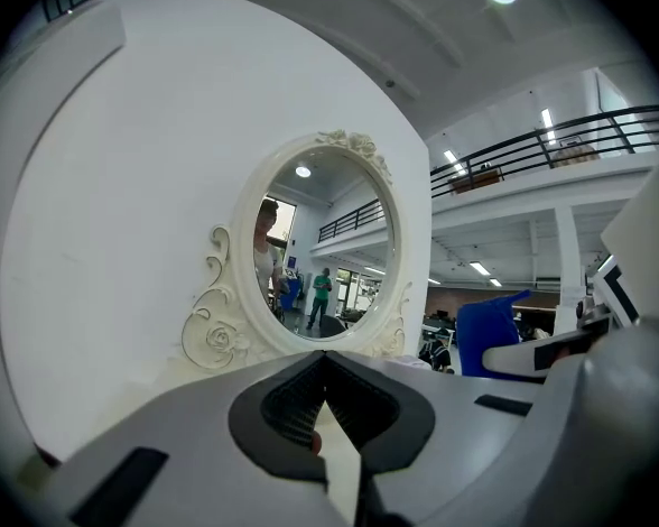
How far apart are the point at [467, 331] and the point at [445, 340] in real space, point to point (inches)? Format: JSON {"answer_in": 105.4}
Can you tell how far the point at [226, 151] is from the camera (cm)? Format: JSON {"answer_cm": 30.8}
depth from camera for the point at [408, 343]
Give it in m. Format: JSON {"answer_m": 0.584}
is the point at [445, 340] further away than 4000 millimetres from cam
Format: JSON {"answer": false}
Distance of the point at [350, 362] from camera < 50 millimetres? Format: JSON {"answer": false}
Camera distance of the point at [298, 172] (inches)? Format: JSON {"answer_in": 17.1}
